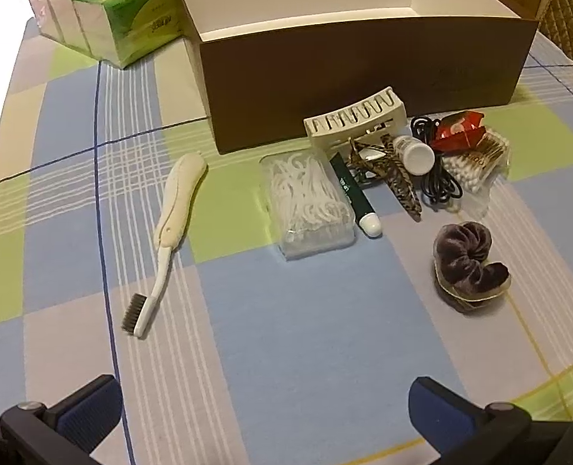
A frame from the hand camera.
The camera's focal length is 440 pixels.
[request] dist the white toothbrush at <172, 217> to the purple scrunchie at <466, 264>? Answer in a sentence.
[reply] In the real scene, the white toothbrush at <172, 217> and the purple scrunchie at <466, 264> are separated by 222 mm, point to point.
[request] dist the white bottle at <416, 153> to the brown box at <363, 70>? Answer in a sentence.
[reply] In the real scene, the white bottle at <416, 153> and the brown box at <363, 70> are separated by 88 mm, point to point.
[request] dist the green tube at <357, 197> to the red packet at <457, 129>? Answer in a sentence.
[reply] In the real scene, the green tube at <357, 197> and the red packet at <457, 129> are separated by 111 mm, point to point.
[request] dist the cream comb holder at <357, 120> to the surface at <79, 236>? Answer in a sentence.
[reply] In the real scene, the cream comb holder at <357, 120> and the surface at <79, 236> are separated by 254 mm, point to point.
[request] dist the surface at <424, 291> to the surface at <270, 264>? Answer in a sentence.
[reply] In the real scene, the surface at <424, 291> and the surface at <270, 264> are separated by 116 mm, point to point.
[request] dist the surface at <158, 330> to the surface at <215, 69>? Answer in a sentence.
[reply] In the real scene, the surface at <158, 330> and the surface at <215, 69> are separated by 202 mm, point to point.
